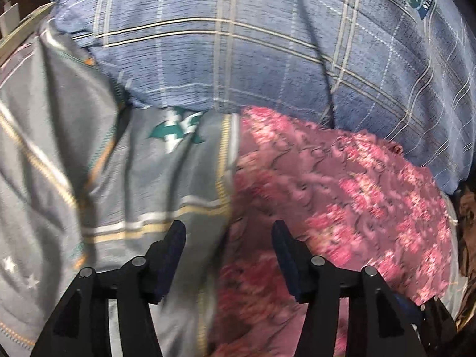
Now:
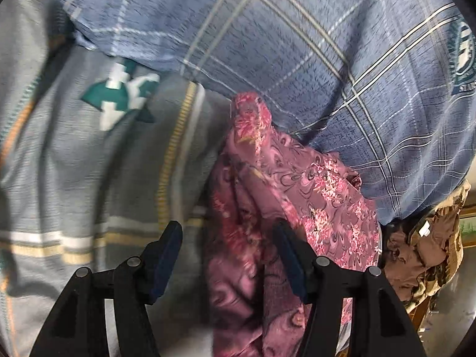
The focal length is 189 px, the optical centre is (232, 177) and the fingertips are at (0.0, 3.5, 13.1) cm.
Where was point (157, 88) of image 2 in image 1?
[201, 118]
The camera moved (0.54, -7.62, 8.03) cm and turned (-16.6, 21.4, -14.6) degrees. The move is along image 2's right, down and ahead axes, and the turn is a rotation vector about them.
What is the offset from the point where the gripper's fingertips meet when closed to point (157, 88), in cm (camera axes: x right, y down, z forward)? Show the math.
In image 1: (201, 118)
Lens distortion: too large to triangulate
Depth by eye: about 16.2 cm
Right of the camera: about -7.5 cm
Down from the camera: about -8.9 cm
From the fingertips = (right, down, depth) - fingertips = (-7.5, -8.9, 16.2) - (0.0, 3.5, 13.1) = (-7.5, -12.4, 3.1) cm
If I closed now, would that point be between the fingertips? no
